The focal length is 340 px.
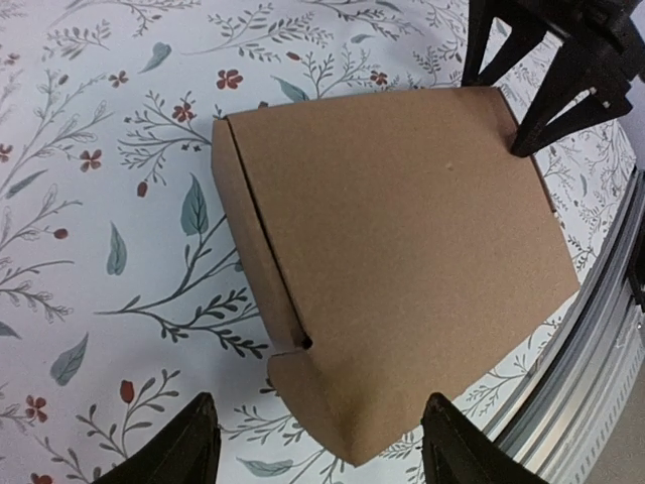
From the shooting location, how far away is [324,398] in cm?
10.9

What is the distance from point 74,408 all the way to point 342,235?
0.153 meters

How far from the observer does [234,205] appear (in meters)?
0.135

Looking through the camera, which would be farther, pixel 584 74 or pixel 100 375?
pixel 100 375

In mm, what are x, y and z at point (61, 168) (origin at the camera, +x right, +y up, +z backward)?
(-138, 36, -146)

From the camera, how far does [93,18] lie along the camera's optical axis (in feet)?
0.551

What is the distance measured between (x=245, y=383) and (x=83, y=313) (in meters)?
0.087

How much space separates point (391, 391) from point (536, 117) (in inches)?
6.02

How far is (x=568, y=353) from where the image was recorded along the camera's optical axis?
24.2cm

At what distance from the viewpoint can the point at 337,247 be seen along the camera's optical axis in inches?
4.92

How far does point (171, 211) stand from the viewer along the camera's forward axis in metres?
0.161

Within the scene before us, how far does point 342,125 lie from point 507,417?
0.247m

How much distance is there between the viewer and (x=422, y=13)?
26.5cm

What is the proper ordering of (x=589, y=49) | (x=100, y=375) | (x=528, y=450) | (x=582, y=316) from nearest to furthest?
(x=589, y=49) → (x=100, y=375) → (x=528, y=450) → (x=582, y=316)

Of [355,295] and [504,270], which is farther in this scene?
[504,270]

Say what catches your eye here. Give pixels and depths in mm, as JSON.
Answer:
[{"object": "box", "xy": [403, 253], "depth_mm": 134}]

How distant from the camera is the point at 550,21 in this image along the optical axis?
119 millimetres

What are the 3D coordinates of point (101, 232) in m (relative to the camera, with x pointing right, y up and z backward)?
(-0.109, 0.002, -0.148)
